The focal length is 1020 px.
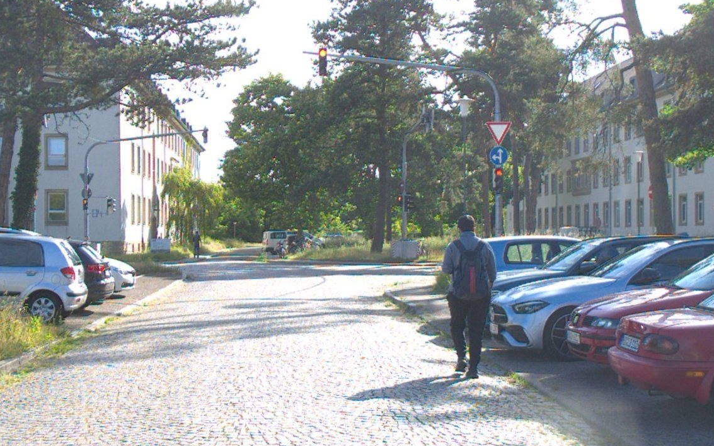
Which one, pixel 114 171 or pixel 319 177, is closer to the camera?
pixel 319 177

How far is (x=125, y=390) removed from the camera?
9829 millimetres

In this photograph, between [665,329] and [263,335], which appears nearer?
[665,329]

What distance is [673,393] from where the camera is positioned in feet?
28.0

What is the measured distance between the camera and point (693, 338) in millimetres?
8589

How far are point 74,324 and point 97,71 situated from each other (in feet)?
62.4

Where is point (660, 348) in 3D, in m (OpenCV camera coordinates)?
(2.54, 1.01, 8.72)

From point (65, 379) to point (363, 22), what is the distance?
5377 centimetres

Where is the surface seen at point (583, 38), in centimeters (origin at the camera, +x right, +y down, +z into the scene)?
(790, -613, 3623)

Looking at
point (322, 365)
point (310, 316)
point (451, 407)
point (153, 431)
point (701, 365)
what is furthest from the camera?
point (310, 316)

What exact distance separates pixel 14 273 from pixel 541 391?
9.94 metres

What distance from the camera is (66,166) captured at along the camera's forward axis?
65.1 meters

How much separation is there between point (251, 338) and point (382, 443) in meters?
7.50

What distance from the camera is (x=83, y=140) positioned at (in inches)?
2570

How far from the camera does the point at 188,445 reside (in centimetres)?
724

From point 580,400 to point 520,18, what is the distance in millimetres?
48906

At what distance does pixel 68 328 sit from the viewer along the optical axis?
16965mm

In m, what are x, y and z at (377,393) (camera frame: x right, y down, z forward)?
(0.20, 1.58, 9.96)

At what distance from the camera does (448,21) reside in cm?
5913

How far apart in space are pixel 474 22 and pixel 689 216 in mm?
27426

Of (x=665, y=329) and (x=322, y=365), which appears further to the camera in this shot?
(x=322, y=365)

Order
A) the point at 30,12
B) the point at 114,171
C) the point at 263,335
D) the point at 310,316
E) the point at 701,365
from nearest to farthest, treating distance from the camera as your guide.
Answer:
the point at 701,365, the point at 263,335, the point at 310,316, the point at 30,12, the point at 114,171

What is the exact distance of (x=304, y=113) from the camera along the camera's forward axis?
73844mm
